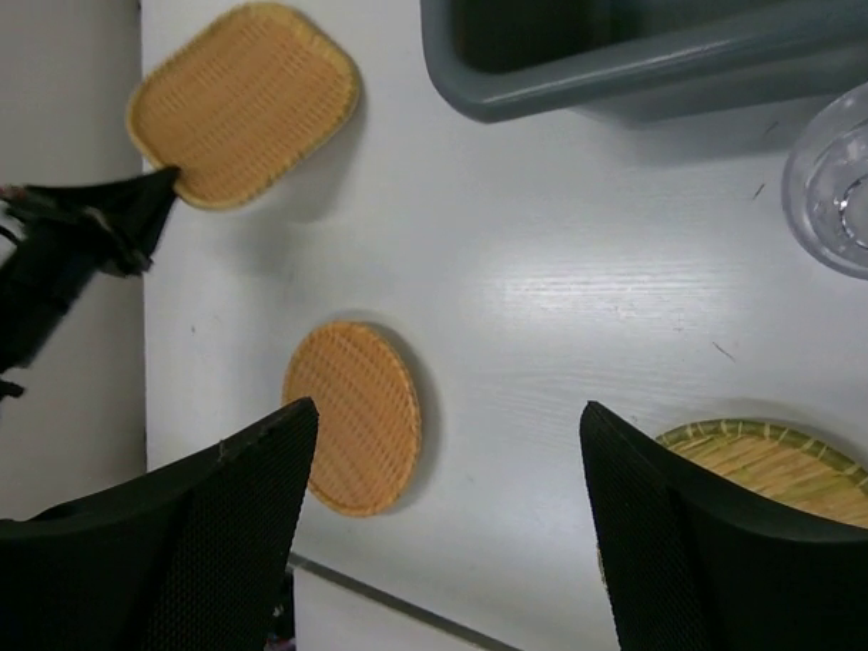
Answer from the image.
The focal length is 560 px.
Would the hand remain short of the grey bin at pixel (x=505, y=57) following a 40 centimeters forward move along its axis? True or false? False
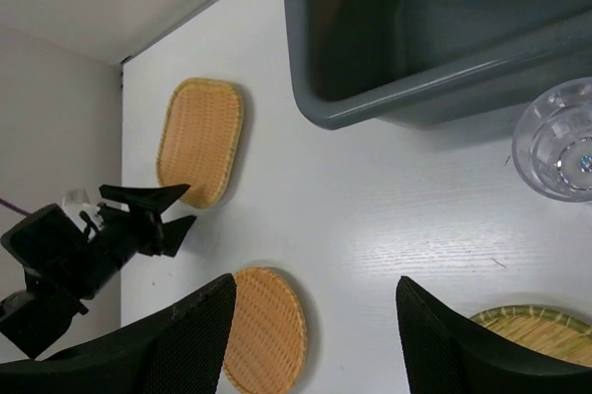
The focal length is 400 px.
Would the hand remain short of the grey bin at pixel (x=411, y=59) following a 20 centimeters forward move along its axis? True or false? True
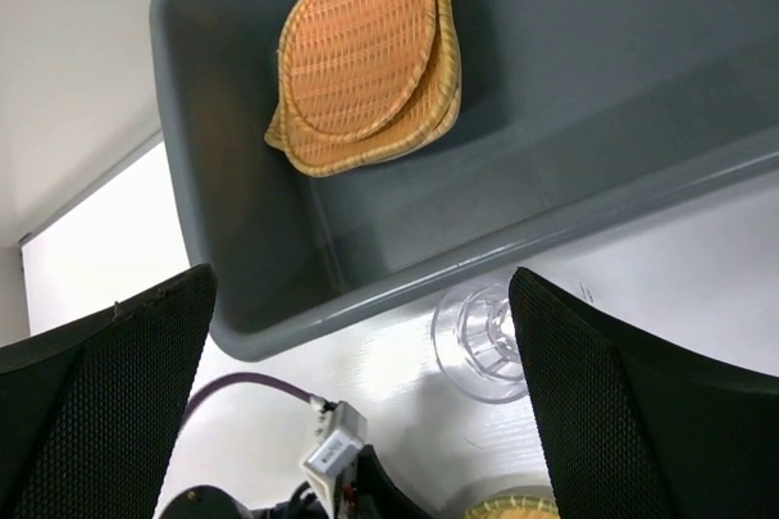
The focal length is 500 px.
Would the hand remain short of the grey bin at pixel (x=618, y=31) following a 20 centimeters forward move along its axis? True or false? True
